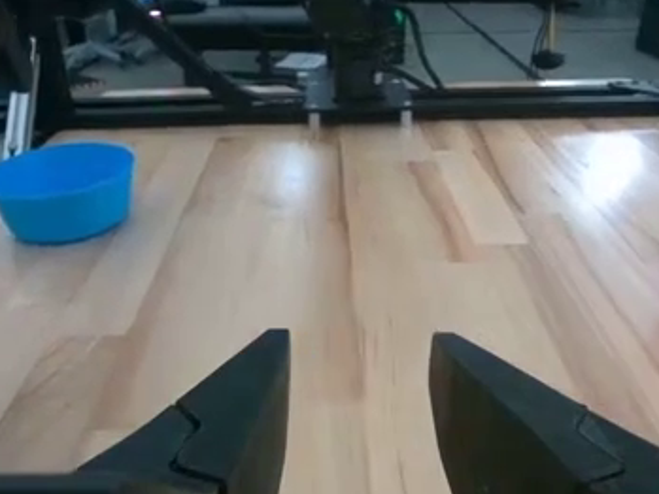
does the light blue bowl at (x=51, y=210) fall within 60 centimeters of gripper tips yes
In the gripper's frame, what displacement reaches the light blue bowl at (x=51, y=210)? left: 20.8 centimeters / down: 7.9 centimeters / forward: 34.4 centimeters
